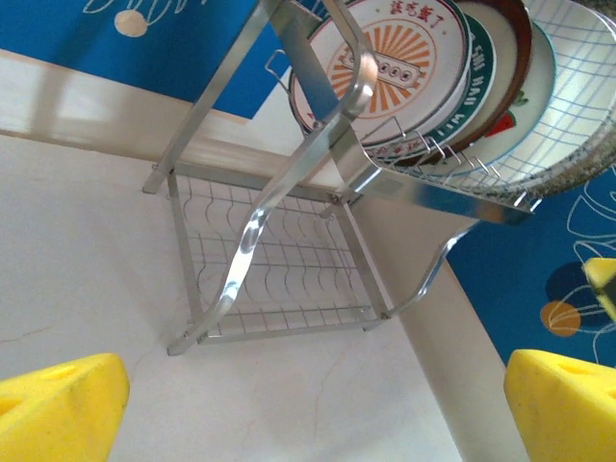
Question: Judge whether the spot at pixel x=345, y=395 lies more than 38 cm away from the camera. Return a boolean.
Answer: true

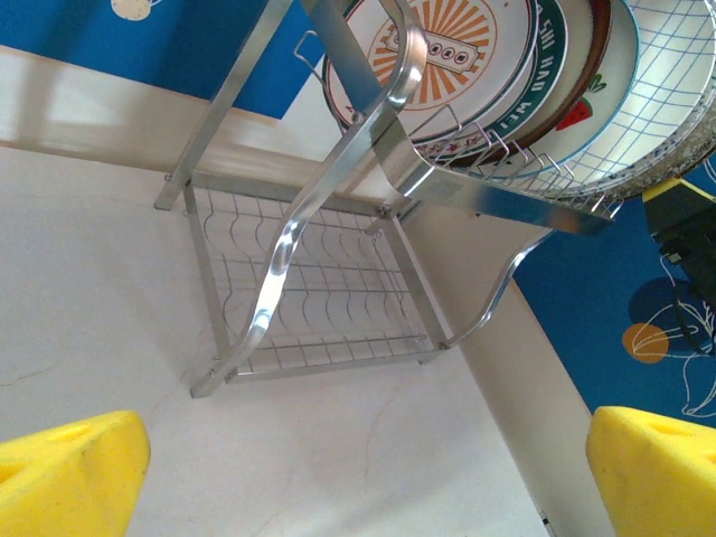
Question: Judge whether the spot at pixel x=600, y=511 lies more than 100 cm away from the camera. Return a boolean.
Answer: false

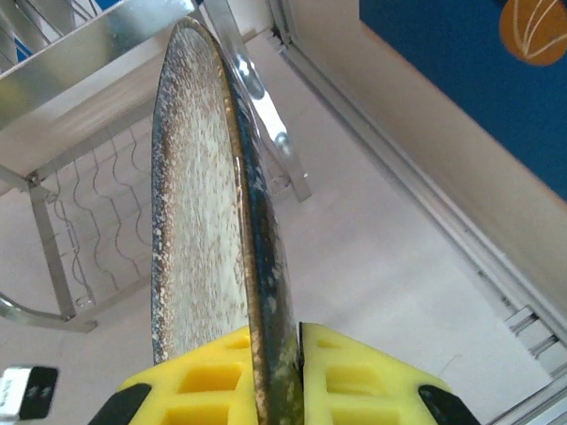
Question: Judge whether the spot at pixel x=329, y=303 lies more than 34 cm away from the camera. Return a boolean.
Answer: true

